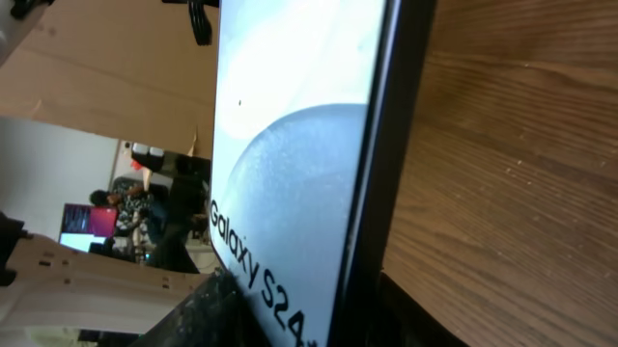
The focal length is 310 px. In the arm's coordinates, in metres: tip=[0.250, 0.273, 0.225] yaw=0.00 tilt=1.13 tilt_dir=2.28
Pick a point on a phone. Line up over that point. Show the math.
Phone: pixel (321, 58)
Spot straight below the gripper: (570, 282)
Offset right in the picture ≈ 0.045 m (measured in the arm's xy plane; from this camera angle, the point appears left of the landing spot)
Offset up in the picture ≈ 0.041 m
Picture right, in the arm's axes = (cos(yaw), sin(yaw)) = (cos(0.00), sin(0.00)) = (1.000, 0.000)
Picture up, in the arm's axes = (-sin(yaw), cos(yaw)) = (0.000, 1.000)
Move = offset right * picture right + offset up * picture up = 0.045 * (1.000, 0.000) + 0.041 * (0.000, 1.000) = (0.045, 0.041) m
Goal = tip + move = (0.250, 0.273) + (0.045, 0.041) = (0.295, 0.314) m
Distance to move = sqrt(0.045^2 + 0.041^2) = 0.061 m
Lined up before the move (within 0.02 m)? 0.061 >= 0.02, so no
